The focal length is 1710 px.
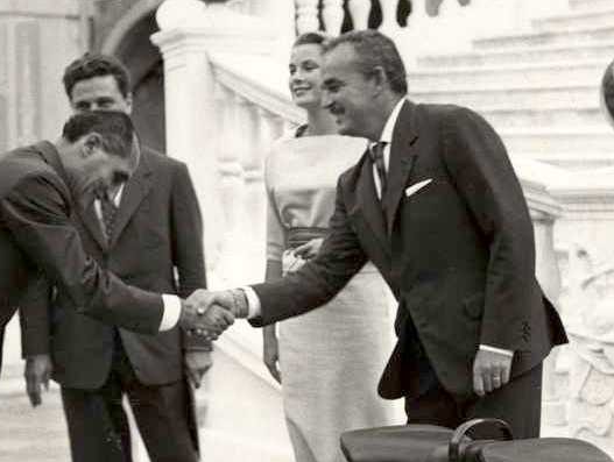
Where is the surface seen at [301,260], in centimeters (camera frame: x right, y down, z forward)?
(-2, 9, 522)

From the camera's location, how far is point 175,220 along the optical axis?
5755 millimetres

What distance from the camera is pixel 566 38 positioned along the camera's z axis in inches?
412

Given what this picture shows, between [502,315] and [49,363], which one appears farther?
[49,363]

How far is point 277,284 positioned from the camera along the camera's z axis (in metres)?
4.77

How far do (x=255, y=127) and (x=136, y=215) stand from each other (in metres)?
1.83

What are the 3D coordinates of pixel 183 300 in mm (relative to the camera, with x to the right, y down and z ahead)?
(-380, 215, 5266)

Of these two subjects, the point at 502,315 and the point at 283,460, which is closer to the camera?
the point at 502,315

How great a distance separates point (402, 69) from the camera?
15.0 feet

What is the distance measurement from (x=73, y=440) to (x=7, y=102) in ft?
50.8

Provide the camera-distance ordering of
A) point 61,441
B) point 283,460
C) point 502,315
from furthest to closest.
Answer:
point 61,441, point 283,460, point 502,315

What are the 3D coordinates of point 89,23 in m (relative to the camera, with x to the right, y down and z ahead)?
(-2.69, -2.56, 21.32)

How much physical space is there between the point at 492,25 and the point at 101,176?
7.05 meters

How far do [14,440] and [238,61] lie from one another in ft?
11.8

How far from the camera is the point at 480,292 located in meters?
4.36

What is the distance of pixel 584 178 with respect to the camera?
582 cm

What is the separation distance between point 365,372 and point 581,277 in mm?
1026

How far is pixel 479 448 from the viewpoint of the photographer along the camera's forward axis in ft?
11.2

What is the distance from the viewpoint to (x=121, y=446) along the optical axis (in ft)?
18.6

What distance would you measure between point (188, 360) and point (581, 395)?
1.36m

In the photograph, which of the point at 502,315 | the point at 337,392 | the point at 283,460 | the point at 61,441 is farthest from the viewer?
the point at 61,441

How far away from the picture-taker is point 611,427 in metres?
5.83
